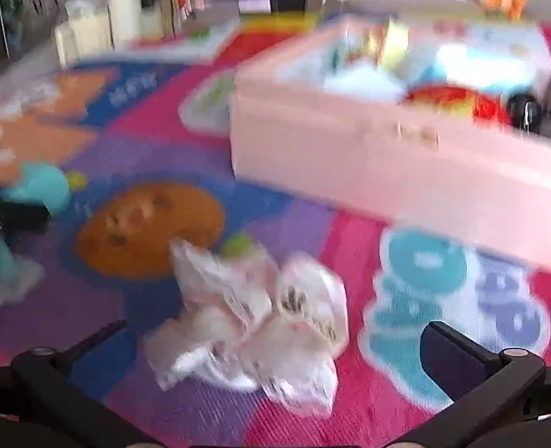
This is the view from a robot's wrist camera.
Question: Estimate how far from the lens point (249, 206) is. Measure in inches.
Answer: About 9.8 in.

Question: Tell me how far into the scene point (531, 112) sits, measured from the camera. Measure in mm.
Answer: About 231 mm.

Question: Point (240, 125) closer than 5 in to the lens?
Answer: No.

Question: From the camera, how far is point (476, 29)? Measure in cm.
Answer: About 48.1 cm.

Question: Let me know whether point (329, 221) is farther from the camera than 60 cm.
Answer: No.

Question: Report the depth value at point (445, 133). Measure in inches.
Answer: About 7.6 in.

